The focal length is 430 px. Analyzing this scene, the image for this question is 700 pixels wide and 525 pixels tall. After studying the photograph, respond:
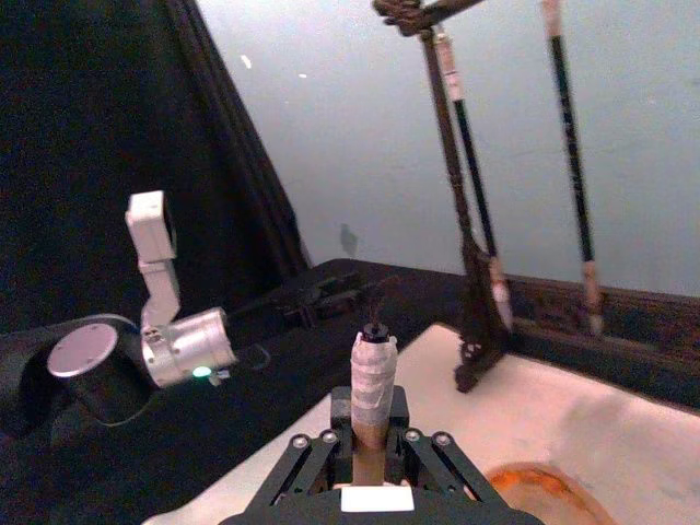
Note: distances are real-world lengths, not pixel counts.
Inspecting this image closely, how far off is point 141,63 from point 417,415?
87.8 centimetres

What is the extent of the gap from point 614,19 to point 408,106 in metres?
0.278

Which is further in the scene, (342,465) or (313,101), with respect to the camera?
(313,101)

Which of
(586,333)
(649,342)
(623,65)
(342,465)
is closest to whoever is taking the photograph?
(342,465)

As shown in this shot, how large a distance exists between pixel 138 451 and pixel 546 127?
619 mm

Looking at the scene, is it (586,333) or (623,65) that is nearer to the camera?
(586,333)

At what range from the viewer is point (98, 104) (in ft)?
2.763

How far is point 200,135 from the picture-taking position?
959 millimetres

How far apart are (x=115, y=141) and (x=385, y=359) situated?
917 millimetres

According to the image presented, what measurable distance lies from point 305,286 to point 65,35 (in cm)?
65.9

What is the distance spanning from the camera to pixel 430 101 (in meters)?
0.581

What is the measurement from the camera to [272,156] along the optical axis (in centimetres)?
99.9

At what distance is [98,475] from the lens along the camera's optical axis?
0.512m

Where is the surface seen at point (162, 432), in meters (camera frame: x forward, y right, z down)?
(0.552, -0.239, 0.219)

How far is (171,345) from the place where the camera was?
1.264 feet

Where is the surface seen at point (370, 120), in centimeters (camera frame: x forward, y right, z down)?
(69.4, 3.7, -22.9)

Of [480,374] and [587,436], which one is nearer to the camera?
[587,436]

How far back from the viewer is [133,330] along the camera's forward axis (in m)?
0.417

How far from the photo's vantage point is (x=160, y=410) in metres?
0.606

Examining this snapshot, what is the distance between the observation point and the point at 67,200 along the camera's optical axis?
82.1 cm

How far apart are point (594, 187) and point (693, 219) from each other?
9.4cm

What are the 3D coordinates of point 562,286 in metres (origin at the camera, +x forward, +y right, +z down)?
(0.353, 0.177, 0.019)

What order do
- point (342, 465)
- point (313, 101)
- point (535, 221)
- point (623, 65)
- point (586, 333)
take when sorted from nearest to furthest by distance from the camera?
point (342, 465), point (586, 333), point (623, 65), point (535, 221), point (313, 101)
